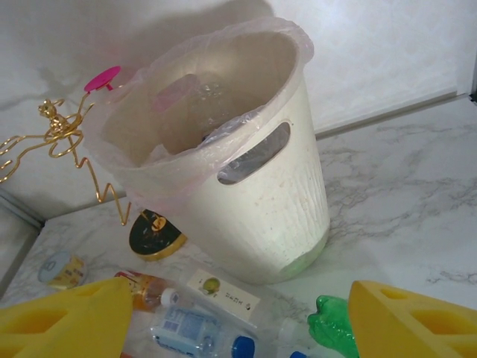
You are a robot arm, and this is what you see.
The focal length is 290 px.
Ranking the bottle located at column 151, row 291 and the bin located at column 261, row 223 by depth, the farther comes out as the bottle.
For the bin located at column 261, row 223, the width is 23.9 centimetres.
